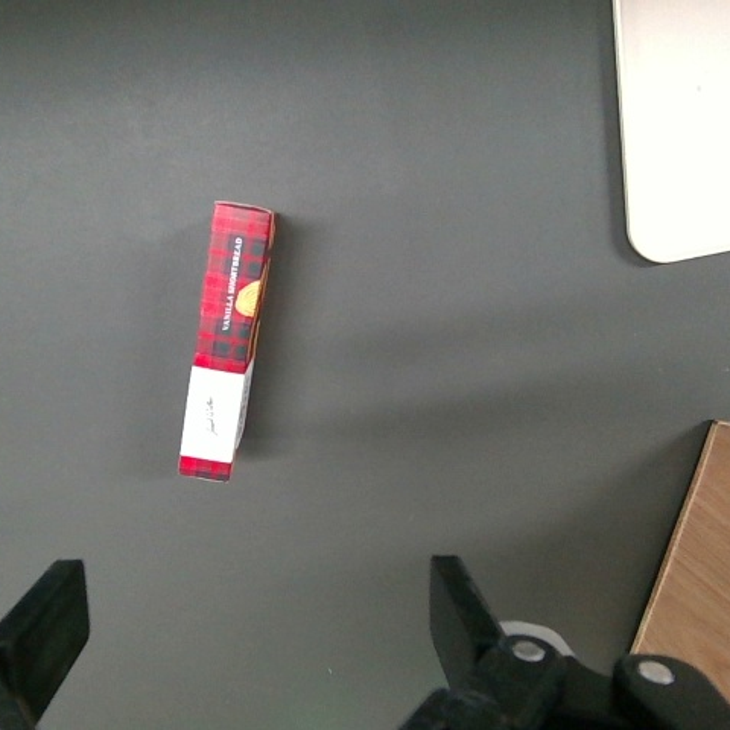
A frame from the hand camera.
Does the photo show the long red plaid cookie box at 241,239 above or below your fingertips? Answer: above
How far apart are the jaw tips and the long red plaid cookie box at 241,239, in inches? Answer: 11.7
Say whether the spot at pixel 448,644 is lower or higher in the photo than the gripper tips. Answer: lower
